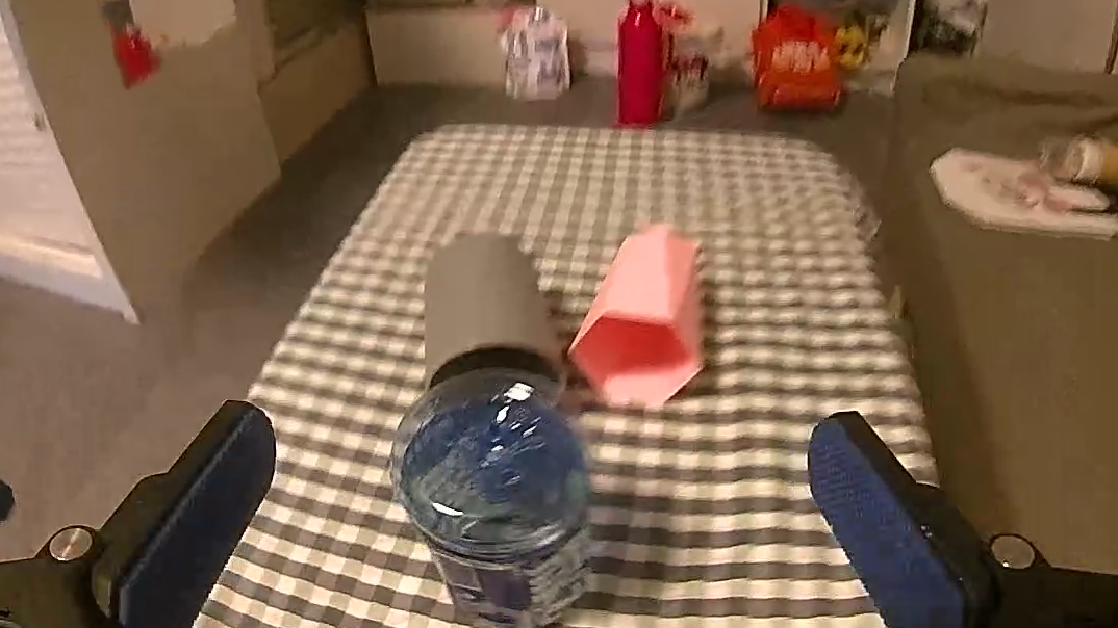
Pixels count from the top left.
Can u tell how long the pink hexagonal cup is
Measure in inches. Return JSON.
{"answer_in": 4.3}
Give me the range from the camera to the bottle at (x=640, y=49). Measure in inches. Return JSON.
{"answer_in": 61.4}
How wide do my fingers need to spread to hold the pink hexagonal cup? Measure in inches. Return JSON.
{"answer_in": 2.4}
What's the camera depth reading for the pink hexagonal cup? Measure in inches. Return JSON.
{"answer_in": 13.8}
